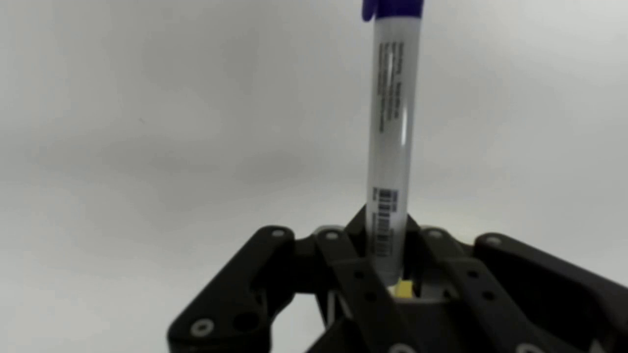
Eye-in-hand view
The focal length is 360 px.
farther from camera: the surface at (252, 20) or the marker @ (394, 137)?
surface at (252, 20)
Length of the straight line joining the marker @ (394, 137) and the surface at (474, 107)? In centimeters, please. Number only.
17.1
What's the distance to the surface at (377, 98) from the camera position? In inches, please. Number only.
4.7
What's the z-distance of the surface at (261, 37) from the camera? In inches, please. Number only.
8.4
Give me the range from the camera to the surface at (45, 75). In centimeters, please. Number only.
20.3
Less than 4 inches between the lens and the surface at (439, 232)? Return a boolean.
false
